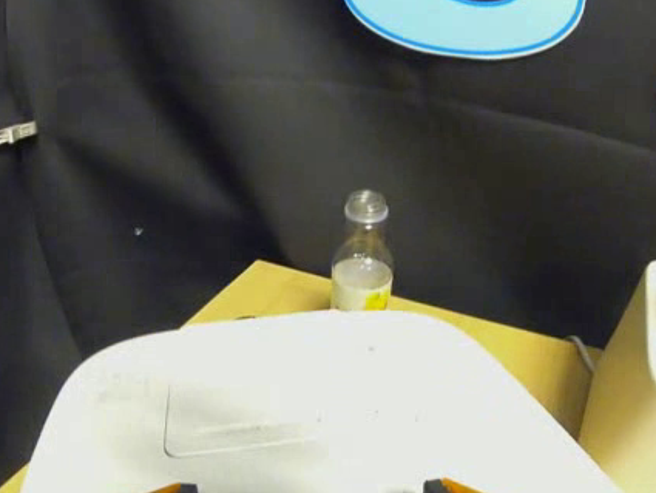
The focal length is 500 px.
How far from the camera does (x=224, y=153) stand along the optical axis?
2.106ft

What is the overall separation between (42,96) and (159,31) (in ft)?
0.78

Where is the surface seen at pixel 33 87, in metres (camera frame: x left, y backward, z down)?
(0.459, -0.644, -0.297)

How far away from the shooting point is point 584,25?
17.17 inches

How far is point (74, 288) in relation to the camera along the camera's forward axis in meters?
0.78

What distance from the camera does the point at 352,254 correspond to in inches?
18.74

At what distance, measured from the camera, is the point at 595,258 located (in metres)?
0.54

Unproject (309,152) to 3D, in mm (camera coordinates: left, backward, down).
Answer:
(22, -605, -134)

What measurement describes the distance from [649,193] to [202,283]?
655mm

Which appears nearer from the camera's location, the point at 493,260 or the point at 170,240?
the point at 493,260

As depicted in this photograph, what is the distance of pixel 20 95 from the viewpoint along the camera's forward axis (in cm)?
64.3

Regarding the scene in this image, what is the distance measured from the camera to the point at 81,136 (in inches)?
26.85

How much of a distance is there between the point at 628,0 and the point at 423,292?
489mm

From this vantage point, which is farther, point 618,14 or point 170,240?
point 170,240

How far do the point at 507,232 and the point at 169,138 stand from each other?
0.48m

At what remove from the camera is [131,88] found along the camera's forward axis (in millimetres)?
645

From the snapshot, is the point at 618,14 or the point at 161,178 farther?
the point at 161,178
